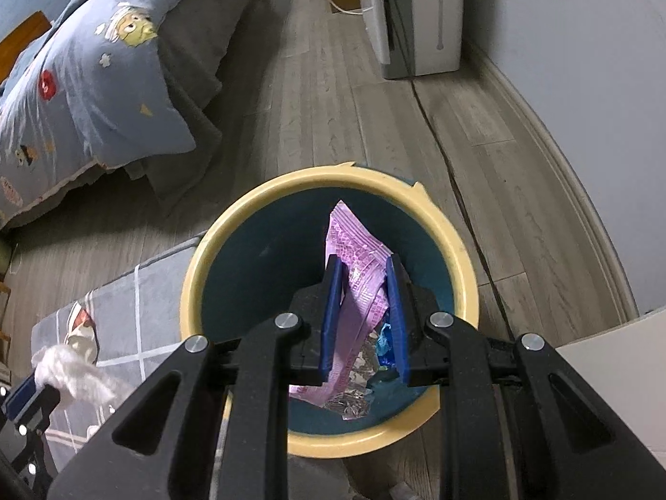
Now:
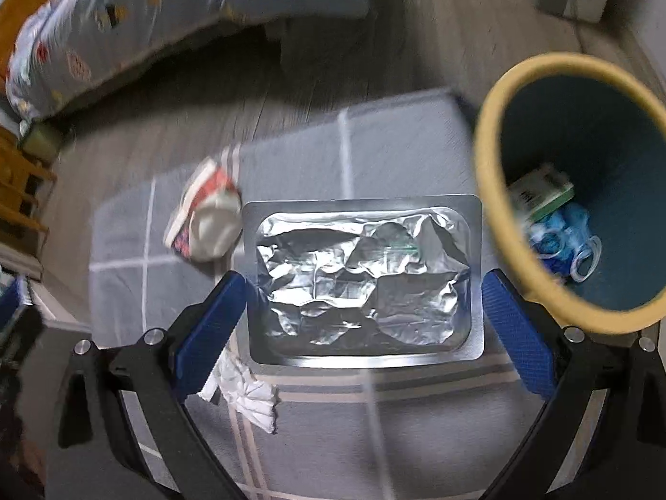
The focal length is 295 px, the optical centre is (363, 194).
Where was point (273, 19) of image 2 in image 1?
[129, 164]
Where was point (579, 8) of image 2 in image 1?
[430, 62]
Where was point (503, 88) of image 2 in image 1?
[213, 237]
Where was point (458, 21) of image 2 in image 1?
[301, 119]
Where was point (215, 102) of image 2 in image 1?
[114, 230]
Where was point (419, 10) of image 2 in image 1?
[268, 115]
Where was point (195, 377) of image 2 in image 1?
on the gripper
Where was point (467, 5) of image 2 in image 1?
[313, 97]
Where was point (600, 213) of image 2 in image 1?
hidden
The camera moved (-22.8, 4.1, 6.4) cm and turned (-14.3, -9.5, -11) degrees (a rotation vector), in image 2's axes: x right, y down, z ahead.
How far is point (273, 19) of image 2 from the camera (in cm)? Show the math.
In image 1: (129, 164)
Lens distortion: too large to triangulate
Depth by eye ≈ 47.5 cm
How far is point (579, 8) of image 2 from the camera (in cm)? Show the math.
In image 1: (430, 62)
Lens distortion: too large to triangulate
Depth by eye ≈ 54.5 cm
